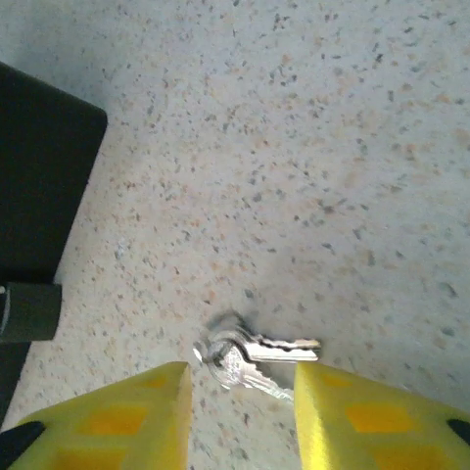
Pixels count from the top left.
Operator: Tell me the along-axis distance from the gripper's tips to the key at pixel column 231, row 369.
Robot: 34mm
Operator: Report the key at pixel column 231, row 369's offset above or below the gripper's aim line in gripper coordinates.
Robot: Down: 30mm
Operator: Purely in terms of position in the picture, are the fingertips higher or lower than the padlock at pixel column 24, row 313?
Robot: Lower
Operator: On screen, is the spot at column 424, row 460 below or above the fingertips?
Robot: Below
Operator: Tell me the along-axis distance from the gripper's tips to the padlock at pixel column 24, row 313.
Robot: 94mm
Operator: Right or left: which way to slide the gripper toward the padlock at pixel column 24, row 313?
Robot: Left
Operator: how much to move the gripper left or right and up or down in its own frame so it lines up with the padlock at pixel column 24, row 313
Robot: Left: 113mm; down: 52mm
